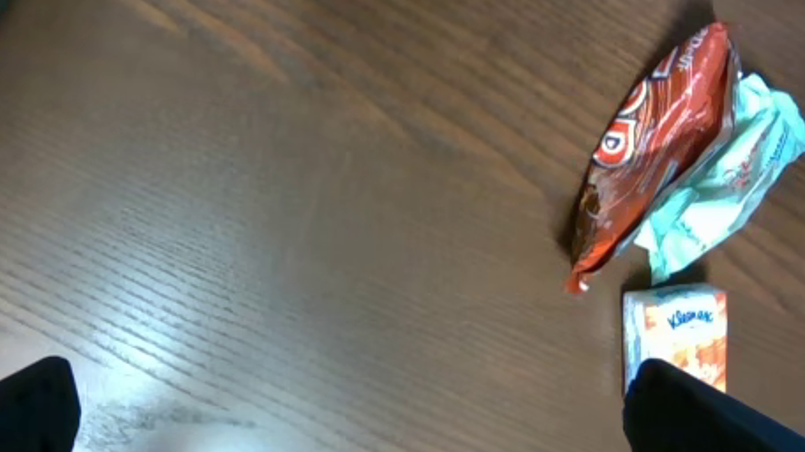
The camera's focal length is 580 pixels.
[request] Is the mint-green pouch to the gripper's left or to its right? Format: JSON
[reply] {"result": "right"}
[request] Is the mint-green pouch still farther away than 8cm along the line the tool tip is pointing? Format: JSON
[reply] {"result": true}
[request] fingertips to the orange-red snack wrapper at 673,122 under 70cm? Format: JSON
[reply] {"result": true}
